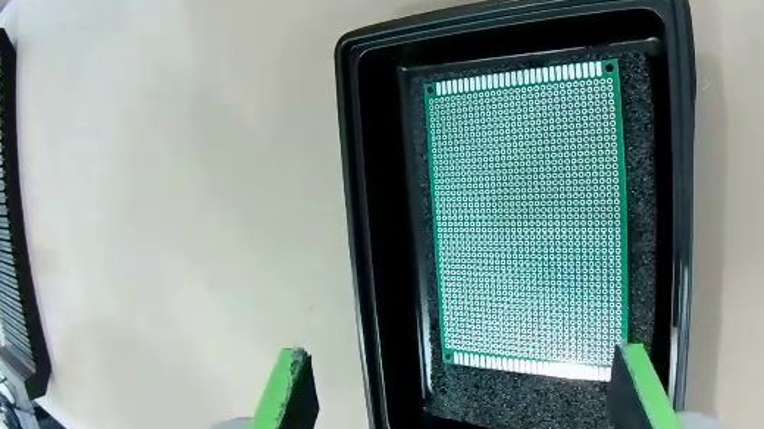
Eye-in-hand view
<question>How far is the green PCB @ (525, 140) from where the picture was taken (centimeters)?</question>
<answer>19.9</answer>
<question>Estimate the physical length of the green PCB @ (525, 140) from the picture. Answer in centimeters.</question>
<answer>12.1</answer>
